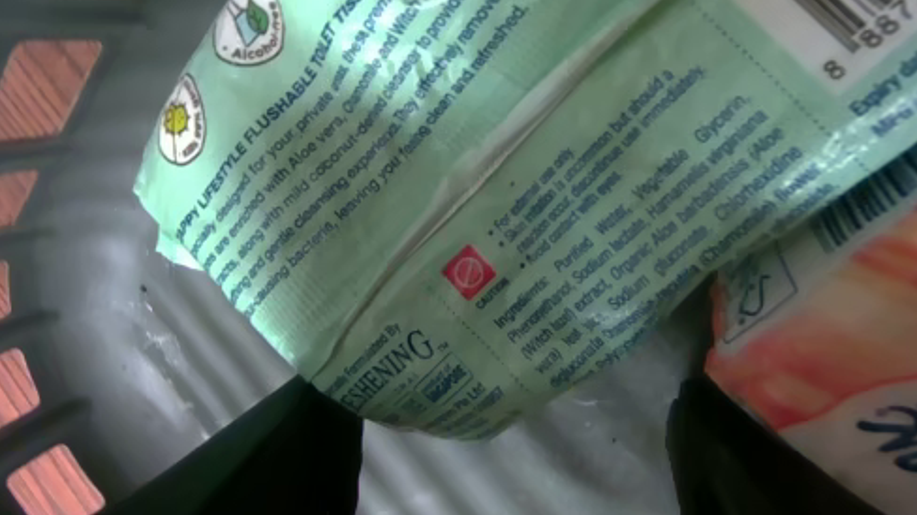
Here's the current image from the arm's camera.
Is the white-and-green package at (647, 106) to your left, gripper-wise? no
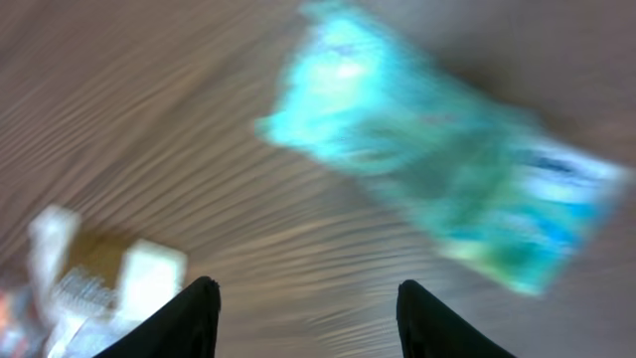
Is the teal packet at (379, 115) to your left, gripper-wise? no
